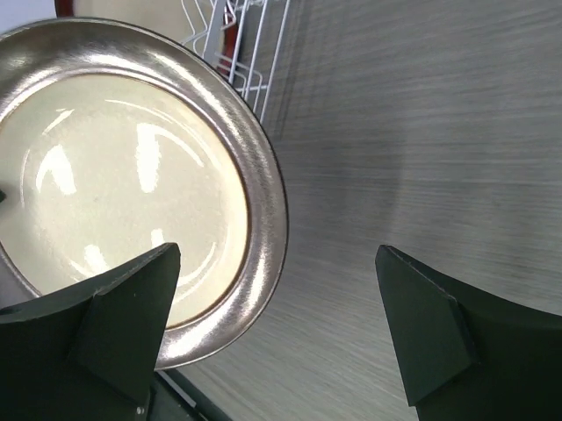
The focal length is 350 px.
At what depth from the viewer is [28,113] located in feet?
0.669

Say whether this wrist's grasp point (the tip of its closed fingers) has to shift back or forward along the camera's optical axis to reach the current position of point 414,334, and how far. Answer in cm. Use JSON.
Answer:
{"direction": "back", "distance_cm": 4.3}

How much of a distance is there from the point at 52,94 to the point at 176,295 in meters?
0.142

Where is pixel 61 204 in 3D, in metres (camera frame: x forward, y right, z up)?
(0.225, -0.146, 0.004)

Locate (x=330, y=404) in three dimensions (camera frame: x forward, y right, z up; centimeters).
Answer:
(29.5, 4.2, -16.9)

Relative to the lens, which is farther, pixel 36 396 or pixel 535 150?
pixel 535 150

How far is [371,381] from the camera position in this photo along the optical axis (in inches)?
10.72

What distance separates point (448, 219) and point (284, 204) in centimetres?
13.5

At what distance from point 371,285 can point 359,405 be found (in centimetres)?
9.8

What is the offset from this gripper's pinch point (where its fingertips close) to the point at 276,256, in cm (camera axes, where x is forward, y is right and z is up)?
(4.7, -0.1, -0.8)

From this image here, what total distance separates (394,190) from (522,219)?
91 mm

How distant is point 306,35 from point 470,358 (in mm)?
375

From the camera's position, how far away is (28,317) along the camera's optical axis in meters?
0.068

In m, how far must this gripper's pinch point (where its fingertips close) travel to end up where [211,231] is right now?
0.075

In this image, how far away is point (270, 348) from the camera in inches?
13.84

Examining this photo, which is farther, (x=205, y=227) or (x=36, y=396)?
(x=205, y=227)

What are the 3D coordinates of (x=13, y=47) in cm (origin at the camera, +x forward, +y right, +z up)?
(17.9, -14.1, 8.5)

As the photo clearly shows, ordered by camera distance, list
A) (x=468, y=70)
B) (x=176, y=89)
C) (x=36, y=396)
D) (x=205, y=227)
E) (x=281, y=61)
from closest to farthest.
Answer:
(x=36, y=396), (x=176, y=89), (x=205, y=227), (x=468, y=70), (x=281, y=61)

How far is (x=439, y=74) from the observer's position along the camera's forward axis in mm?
266

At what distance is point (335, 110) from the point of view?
334 mm

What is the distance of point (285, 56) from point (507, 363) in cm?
39.1

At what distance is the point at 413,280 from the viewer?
0.108 meters

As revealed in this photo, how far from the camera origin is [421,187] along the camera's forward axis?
0.265 m

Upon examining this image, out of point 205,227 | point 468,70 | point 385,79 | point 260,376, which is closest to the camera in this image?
point 205,227

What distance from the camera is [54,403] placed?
0.073m

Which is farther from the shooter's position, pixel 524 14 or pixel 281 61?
pixel 281 61

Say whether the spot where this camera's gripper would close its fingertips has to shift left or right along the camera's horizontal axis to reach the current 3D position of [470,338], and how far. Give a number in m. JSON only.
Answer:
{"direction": "right", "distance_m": 0.044}
